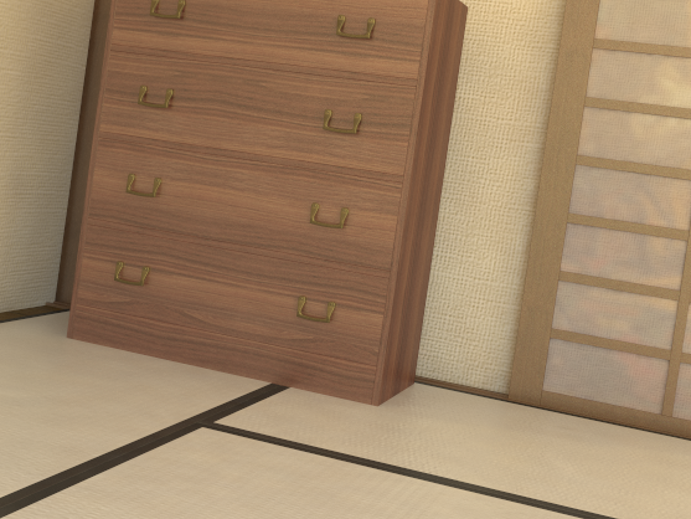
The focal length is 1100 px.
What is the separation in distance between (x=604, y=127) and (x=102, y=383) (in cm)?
167

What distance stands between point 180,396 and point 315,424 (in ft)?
1.21

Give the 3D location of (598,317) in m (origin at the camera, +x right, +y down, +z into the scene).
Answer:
(0.77, 0.17, 3.40)

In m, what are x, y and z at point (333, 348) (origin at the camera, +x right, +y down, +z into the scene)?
(-0.04, 0.25, 3.16)

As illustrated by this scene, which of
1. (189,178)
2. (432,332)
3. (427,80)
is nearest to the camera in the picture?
(427,80)

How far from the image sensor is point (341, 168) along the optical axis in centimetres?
312

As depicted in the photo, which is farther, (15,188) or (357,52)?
(15,188)

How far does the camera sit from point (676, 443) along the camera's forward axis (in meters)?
3.20

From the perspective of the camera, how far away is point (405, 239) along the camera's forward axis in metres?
3.11

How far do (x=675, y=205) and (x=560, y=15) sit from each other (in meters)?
0.71

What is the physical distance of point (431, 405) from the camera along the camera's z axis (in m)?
3.23

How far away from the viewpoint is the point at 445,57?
3217 millimetres

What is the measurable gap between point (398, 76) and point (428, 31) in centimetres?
15

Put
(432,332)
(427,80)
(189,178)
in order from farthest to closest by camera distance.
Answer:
(432,332), (189,178), (427,80)

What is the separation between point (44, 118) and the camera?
3.76m

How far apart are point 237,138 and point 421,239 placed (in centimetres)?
62

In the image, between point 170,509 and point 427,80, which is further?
point 427,80

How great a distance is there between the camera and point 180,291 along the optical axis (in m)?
3.30

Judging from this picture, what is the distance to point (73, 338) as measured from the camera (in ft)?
11.2

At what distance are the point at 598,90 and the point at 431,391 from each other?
3.47 ft

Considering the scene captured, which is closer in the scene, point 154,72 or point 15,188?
point 154,72

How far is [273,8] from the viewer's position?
316 centimetres

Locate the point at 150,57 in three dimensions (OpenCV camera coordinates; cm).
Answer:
(-59, -61, 329)
